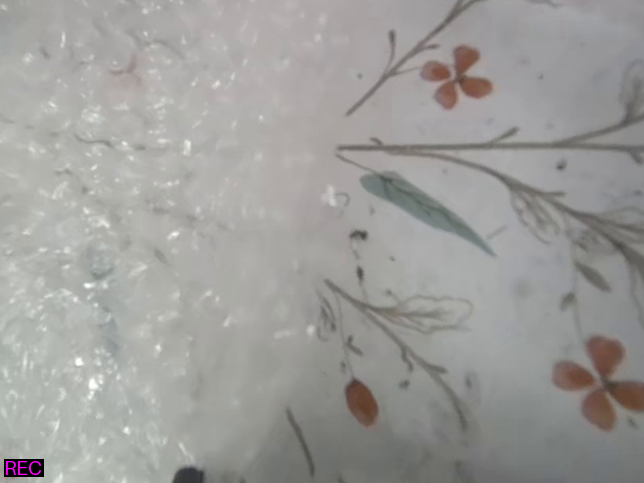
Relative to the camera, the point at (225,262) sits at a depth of 13 centimeters.
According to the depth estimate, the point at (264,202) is 13 centimeters from the camera.
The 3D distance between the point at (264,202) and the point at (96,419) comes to 6 centimeters.
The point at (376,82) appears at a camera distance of 13 centimeters.
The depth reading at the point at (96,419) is 12 centimeters.
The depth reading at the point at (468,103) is 12 centimeters.
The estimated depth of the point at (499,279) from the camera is 12 centimeters.
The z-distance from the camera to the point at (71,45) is 15 centimeters.
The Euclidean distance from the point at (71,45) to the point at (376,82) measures 9 centimeters.
